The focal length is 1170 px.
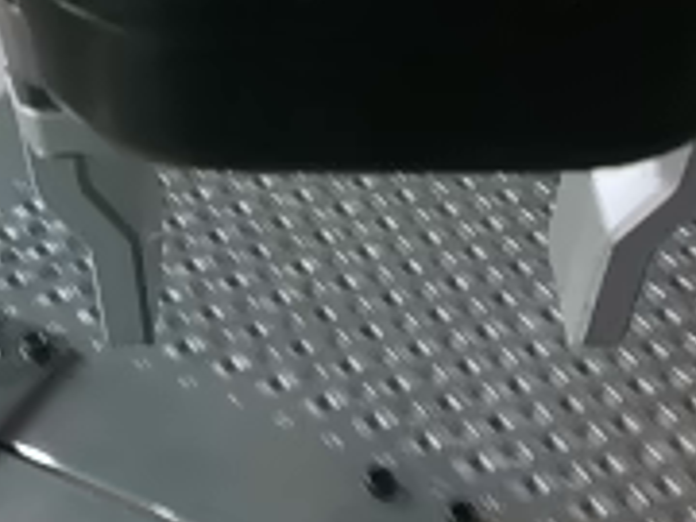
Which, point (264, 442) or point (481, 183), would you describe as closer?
point (264, 442)

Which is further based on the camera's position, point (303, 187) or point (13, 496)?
point (303, 187)

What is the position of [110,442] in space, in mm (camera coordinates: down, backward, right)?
(65, -414, -85)

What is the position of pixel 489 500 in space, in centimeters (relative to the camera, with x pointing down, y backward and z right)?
(8.2, -40.5, 4.8)

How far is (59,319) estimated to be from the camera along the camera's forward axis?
454 millimetres

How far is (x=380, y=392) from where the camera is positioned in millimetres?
436

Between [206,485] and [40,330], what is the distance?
0.092 m

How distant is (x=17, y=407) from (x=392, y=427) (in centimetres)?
13.6

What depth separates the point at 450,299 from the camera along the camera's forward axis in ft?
1.547

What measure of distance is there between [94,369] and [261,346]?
64 millimetres

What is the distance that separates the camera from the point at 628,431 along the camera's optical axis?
42.9cm

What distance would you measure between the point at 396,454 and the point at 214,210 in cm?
14.5

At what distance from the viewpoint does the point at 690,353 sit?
457 millimetres

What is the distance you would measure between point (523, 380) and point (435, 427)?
42 millimetres

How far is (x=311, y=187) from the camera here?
0.516 m

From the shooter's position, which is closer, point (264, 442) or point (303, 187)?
point (264, 442)

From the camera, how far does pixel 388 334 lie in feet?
1.501

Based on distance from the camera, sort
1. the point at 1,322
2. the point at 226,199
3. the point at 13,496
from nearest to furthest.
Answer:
1. the point at 13,496
2. the point at 1,322
3. the point at 226,199

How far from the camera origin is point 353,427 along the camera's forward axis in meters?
0.424

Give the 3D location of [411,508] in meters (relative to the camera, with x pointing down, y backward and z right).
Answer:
(0.084, -0.401, 0.022)

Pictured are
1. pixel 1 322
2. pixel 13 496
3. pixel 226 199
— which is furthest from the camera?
pixel 226 199

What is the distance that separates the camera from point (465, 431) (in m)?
0.426

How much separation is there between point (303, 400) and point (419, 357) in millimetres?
49
